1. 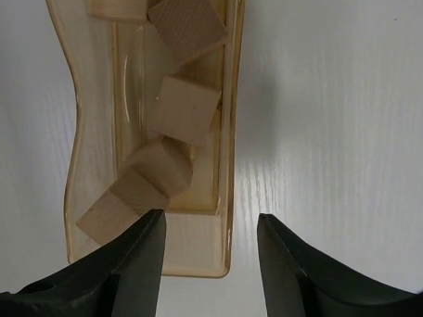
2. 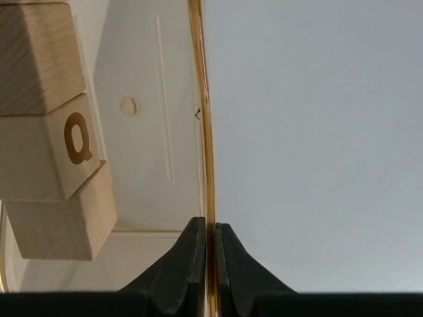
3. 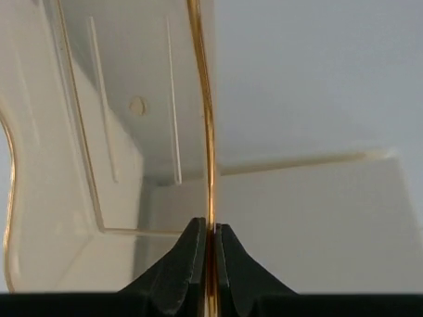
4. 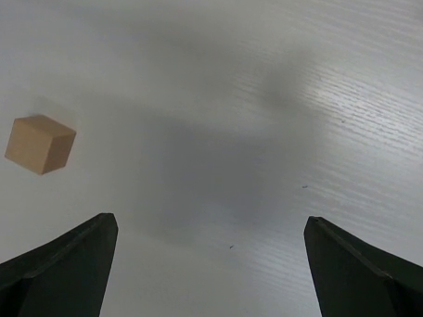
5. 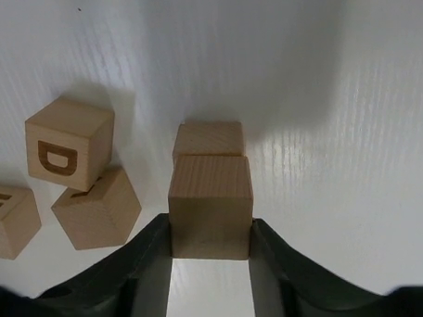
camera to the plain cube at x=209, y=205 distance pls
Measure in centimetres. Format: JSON {"answer_cm": 13}
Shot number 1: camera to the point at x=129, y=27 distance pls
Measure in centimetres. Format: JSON {"answer_cm": 21}
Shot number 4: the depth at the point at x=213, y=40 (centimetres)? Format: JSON {"answer_cm": 24}
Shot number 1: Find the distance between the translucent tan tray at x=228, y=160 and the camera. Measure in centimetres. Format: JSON {"answer_cm": 22}
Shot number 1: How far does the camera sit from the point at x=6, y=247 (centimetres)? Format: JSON {"answer_cm": 25}
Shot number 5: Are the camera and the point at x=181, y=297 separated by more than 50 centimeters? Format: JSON {"answer": false}
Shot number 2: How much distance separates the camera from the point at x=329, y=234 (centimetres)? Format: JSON {"answer_cm": 82}
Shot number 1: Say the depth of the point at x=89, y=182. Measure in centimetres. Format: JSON {"answer_cm": 23}
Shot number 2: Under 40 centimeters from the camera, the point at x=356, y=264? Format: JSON {"answer": false}
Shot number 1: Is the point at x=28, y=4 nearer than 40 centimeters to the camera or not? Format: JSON {"answer": true}
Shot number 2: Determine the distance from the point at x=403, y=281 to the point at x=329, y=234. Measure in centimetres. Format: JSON {"answer_cm": 23}
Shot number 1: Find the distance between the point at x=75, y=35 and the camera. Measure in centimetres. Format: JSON {"answer_cm": 21}
